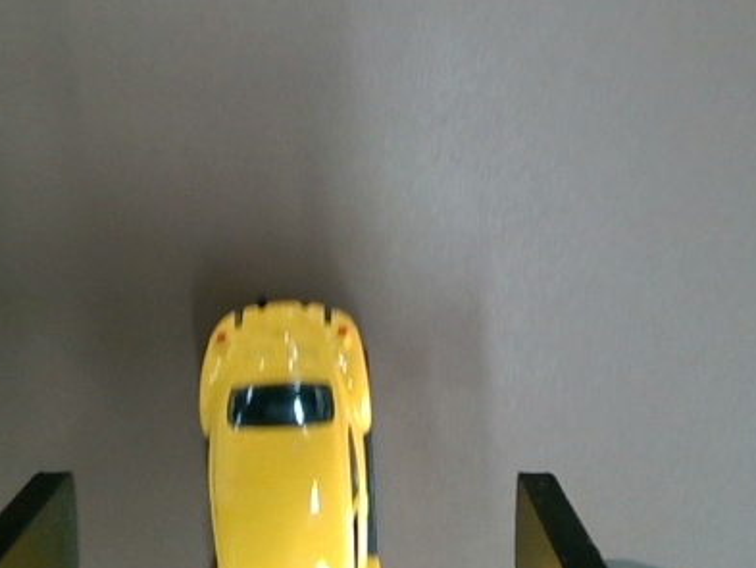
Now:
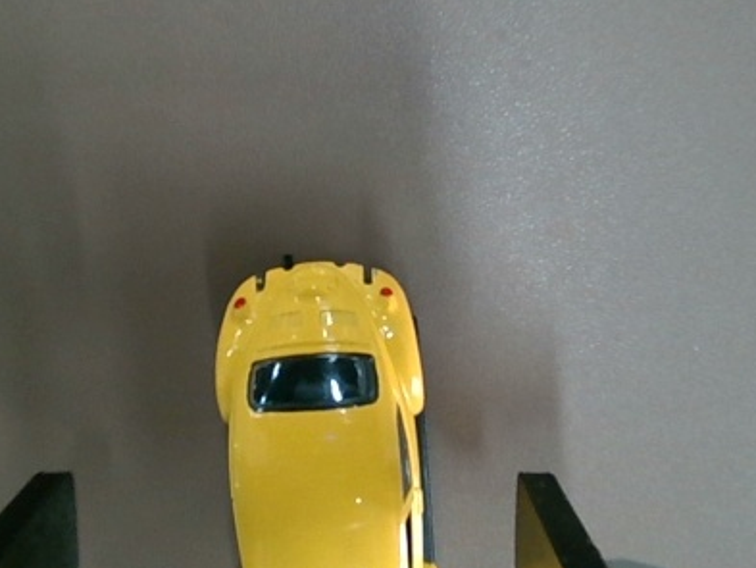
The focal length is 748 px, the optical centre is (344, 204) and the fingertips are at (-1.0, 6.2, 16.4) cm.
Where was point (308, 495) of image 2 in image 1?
[274, 498]
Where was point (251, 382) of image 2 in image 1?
[229, 405]
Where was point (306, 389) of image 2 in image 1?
[274, 411]
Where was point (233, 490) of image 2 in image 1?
[212, 493]
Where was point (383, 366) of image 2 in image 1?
[338, 393]
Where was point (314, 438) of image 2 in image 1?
[280, 452]
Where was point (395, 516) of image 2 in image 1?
[345, 517]
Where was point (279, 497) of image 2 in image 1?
[251, 500]
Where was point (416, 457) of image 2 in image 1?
[363, 467]
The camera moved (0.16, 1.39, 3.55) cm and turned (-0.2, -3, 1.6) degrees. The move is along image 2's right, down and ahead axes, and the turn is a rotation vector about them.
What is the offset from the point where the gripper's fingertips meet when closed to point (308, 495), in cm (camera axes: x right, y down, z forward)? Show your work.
Same point in image 1: (274, 498)
Lens distortion: small, but the point shifts too little to triangulate reliably
Estimated depth ~ 15.2 cm
Right of the camera = (x - centre x) * depth / focal length = (308 - 344) * 15.2 / 748 = -0.7 cm
Down from the camera = (y - centre y) * depth / focal length = (495 - 204) * 15.2 / 748 = 5.9 cm
Offset = (right, down, depth) - fingertips = (-0.7, 5.9, 15.2) - (-1.0, 6.2, 16.4) = (0.3, -0.3, -1.2) cm
Would closing now pinch that exact spot? yes
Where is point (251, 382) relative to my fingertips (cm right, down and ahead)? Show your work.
Same point in image 1: (229, 405)
Lens distortion: small
Corrected for the turn = (229, 405) rotated by (0.2, 3, -1.6) degrees = (274, 403)
Parallax in x = 274 - 251 = 23 px
Pixels from centre = 274 - 344 = -70 px
Depth = (focal length * move right - pixels from centre * move ahead) / parallax = (748 * 0.16 - (-70) * 3.55) / 23 = (119.68 - (-248.5)) / 23 = 368.18 / 23 = 16.0 cm
Right of the camera = (x - centre x) * depth / focal length = (251 - 344) * 16.0 / 748 = -2.0 cm
Down from the camera = (y - centre y) * depth / focal length = (382 - 204) * 16.0 / 748 = 3.8 cm
Offset = (right, down, depth) - fingertips = (-2.0, 3.8, 16.0) - (-1.0, 6.2, 16.4) = (-1.0, -2.4, -0.4) cm
Would closing now pinch that exact spot? no
